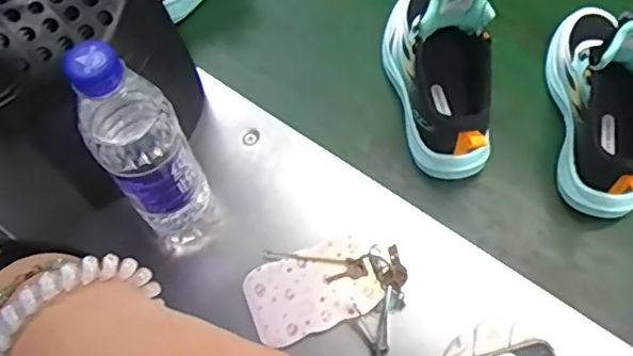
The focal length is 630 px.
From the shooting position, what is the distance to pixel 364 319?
0.524m

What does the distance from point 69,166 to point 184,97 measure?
0.408ft

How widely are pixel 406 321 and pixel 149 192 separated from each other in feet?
0.777

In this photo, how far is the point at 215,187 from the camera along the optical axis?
1.881 feet

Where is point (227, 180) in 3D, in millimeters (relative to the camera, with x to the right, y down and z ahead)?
(-81, 2, 575)

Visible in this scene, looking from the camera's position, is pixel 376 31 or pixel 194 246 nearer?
pixel 194 246

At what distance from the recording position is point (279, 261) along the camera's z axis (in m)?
0.540

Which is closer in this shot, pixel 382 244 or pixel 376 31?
pixel 382 244

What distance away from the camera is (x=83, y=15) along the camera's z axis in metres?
0.450

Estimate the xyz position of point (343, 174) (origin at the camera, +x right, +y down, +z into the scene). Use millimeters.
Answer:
(24, -3, 567)

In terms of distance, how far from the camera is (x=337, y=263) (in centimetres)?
53.7

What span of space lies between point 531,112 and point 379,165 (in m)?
0.164

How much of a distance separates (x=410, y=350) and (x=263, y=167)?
0.205 meters

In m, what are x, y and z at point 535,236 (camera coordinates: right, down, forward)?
(0.198, 0.053, 0.570)

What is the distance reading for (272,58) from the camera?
0.682m

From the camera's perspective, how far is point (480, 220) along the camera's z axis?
57.9 centimetres

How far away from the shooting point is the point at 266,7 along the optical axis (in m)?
0.695

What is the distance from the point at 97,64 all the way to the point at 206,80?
244 mm

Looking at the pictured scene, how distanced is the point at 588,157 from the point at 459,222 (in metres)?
0.124

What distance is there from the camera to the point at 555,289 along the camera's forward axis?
54.6cm

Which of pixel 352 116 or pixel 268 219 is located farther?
pixel 352 116
